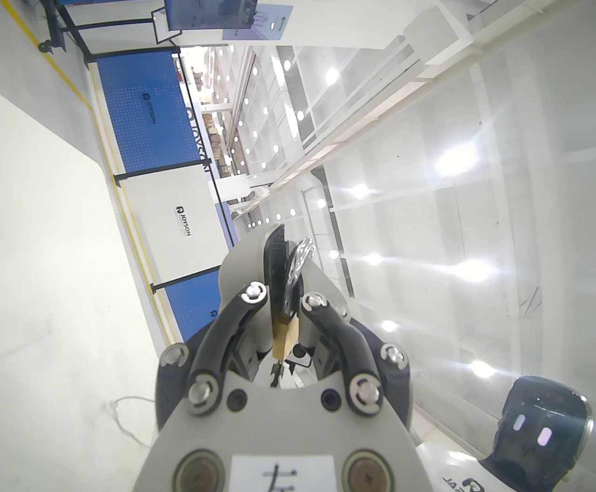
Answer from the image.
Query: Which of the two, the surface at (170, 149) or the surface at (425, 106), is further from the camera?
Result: The surface at (425, 106)
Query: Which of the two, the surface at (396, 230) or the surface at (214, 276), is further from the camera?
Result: The surface at (396, 230)
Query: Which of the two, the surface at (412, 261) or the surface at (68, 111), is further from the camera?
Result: The surface at (412, 261)
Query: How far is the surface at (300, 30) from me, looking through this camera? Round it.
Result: 2.9m
